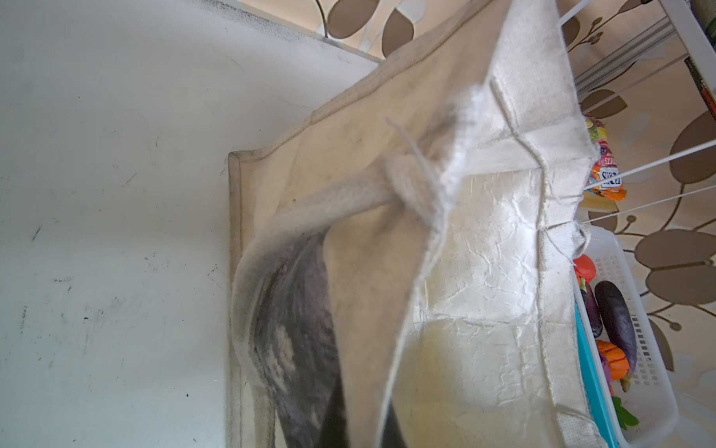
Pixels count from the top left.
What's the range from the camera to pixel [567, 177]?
around 7.5 inches
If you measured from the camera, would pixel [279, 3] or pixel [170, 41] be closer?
pixel [170, 41]
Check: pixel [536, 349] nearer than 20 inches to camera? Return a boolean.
true
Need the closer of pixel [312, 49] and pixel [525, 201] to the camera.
pixel [525, 201]
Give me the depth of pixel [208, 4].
around 15.6 inches
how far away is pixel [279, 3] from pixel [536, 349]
around 23.3 inches
